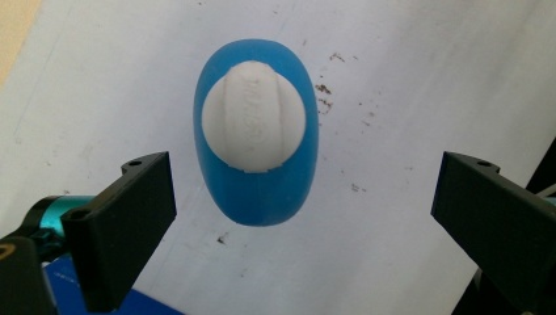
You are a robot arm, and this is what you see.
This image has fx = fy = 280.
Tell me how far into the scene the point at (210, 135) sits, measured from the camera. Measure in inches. about 3.4 in
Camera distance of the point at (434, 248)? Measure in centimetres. about 29.9 cm
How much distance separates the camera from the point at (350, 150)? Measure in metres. about 0.288 m
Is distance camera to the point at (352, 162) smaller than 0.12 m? no
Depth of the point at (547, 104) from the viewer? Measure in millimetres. about 297 mm
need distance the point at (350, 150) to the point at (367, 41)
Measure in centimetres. about 11.0 cm
